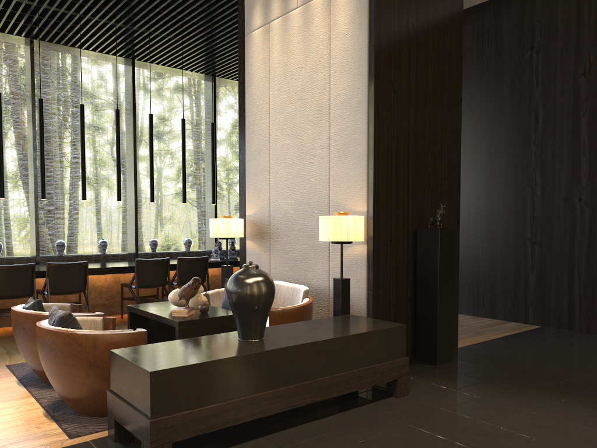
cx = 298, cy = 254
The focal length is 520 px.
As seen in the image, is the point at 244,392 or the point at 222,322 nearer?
the point at 244,392

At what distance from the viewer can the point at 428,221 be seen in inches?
191

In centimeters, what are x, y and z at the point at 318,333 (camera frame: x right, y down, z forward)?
(13, 53, 342)

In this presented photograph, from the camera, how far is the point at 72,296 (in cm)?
681

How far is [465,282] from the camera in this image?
7164mm

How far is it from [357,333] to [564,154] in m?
4.16

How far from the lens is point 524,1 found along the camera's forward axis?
6.38 metres

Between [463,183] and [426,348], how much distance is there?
330 cm

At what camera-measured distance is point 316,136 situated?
16.2 feet

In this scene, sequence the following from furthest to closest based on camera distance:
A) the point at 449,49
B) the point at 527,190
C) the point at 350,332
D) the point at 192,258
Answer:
the point at 192,258, the point at 527,190, the point at 449,49, the point at 350,332

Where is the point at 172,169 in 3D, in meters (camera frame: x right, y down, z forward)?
(-2.18, -1.48, 8.96)

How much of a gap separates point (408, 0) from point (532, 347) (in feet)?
11.6

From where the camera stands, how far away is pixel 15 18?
670 cm

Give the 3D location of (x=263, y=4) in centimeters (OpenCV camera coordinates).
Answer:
(-38, -268, 554)

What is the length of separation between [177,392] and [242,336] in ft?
2.19

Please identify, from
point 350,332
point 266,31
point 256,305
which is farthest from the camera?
point 266,31

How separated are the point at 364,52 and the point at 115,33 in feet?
14.7

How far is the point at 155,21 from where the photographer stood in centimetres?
695

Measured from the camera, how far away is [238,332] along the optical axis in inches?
127

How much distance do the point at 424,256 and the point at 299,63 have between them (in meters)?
2.26

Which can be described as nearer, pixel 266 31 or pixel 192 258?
pixel 266 31

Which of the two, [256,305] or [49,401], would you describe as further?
[49,401]

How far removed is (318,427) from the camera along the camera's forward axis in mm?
3145
